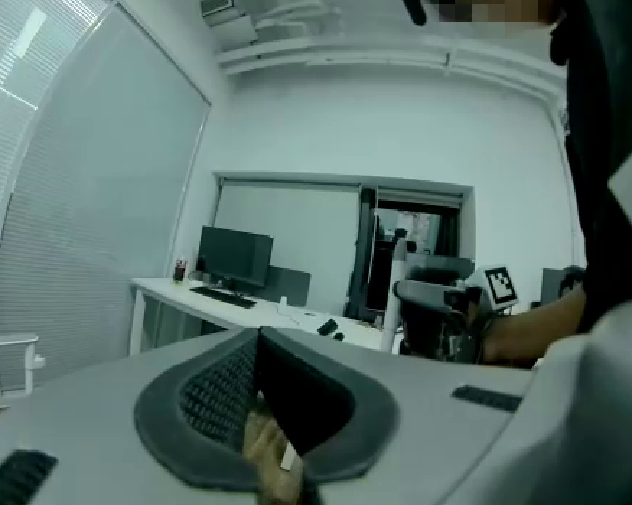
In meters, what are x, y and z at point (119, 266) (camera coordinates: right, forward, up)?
(-1.162, 0.969, -0.115)

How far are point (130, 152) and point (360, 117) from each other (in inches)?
66.36

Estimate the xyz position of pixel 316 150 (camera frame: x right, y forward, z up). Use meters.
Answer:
(0.030, 1.603, 0.786)

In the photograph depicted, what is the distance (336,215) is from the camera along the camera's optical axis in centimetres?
169.9

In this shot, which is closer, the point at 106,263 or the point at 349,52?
the point at 106,263

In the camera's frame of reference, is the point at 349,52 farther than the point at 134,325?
Yes

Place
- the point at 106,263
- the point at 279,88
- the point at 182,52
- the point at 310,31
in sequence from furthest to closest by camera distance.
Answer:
the point at 279,88
the point at 310,31
the point at 182,52
the point at 106,263

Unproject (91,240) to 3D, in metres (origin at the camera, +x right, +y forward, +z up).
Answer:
(-1.164, 0.762, 0.035)

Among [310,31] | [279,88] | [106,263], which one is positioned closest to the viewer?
[106,263]

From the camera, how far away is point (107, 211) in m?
0.831

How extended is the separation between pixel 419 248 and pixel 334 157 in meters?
1.018

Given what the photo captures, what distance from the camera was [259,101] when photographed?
170.6cm

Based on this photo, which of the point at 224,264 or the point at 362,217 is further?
the point at 362,217

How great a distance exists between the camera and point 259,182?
5.884 feet

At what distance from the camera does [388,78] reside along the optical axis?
1.596 metres

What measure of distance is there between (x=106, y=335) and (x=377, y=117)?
8.144ft

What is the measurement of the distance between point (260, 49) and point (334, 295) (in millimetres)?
2056

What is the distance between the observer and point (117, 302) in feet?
3.232

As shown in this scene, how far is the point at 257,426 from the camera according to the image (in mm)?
1134

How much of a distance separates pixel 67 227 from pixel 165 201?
71.0 centimetres

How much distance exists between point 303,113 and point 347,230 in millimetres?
1052

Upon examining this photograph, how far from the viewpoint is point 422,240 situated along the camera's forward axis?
1.832 metres

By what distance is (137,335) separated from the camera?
1053 mm
